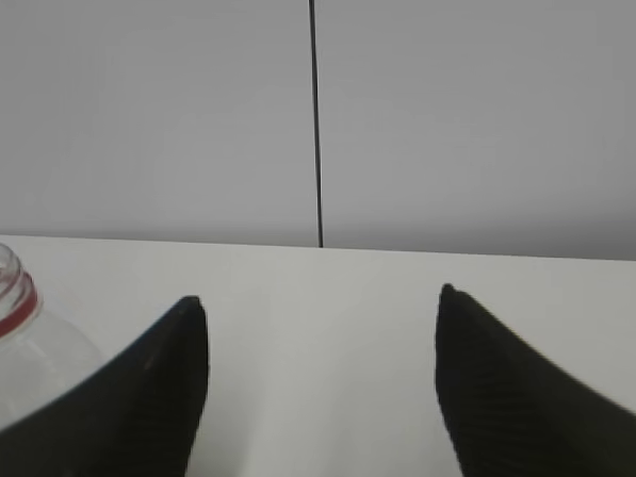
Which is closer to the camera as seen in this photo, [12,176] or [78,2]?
[78,2]

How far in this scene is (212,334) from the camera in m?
0.446

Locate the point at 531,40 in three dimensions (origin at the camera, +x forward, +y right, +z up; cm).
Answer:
(41.3, 17.1, 15.9)

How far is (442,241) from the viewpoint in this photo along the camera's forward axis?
54.0 cm

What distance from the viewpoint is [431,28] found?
0.410 meters

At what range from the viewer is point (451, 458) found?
0.345 metres

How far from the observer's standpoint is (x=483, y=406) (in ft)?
0.316

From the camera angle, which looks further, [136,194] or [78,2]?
[136,194]

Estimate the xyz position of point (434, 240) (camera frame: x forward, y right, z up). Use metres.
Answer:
(0.539, 0.120, -0.002)

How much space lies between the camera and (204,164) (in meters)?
0.510

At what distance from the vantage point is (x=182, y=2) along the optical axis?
1.376 ft

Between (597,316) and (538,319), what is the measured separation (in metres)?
0.049

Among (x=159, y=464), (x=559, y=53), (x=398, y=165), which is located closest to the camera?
(x=159, y=464)

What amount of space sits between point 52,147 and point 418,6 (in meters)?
0.371

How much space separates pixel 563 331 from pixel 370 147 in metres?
0.226

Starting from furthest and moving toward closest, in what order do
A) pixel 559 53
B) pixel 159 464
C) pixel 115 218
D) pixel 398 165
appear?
pixel 115 218 > pixel 398 165 > pixel 559 53 > pixel 159 464

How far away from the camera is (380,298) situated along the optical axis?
0.473m

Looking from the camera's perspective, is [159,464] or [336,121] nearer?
[159,464]

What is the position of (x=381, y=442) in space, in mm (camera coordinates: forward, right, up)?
(357, 43, -136)

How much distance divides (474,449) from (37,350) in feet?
0.453

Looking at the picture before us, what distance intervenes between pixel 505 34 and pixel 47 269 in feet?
1.564

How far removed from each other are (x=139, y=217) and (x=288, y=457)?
316mm

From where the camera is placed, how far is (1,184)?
0.555 m
